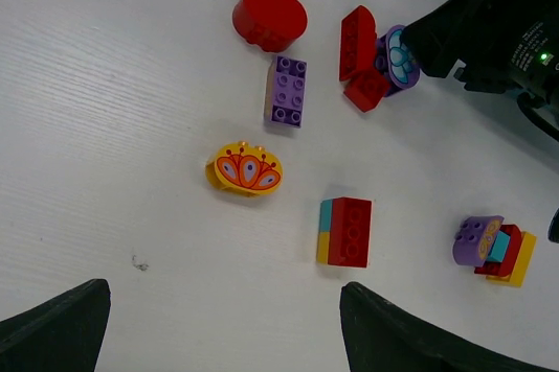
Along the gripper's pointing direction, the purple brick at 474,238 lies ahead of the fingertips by 20.2cm.
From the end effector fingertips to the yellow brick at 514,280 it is 44.3cm.
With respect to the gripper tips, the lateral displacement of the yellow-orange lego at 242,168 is 0.9cm to the right.
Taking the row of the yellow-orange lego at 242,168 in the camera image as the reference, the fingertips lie below it.
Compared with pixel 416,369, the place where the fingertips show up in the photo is higher.
